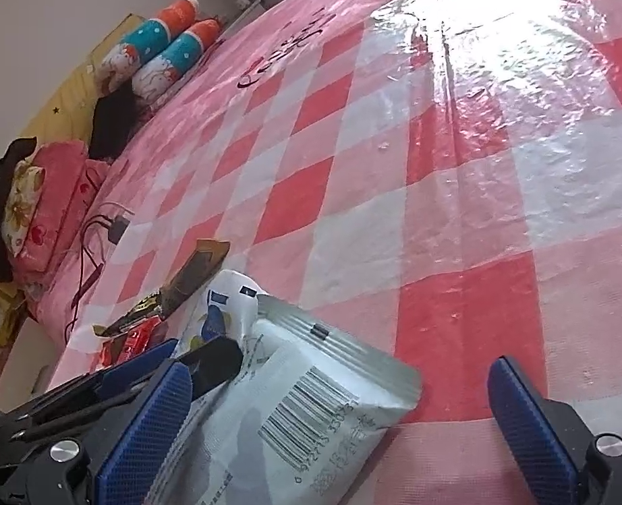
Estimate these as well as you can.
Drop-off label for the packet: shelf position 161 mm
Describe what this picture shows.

A gripper with blue-padded fingers is close to a pale packet with a barcode and some other wrappers on a checked table covering, with cushions and fabric items in the background.

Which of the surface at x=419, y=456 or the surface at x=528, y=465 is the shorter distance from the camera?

The surface at x=528, y=465

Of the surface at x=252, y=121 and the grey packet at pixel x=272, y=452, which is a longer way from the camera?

The surface at x=252, y=121

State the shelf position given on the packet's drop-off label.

161 mm

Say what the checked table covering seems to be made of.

It seems to be made of shiny plastic or vinyl.

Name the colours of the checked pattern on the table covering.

Red, pink and white

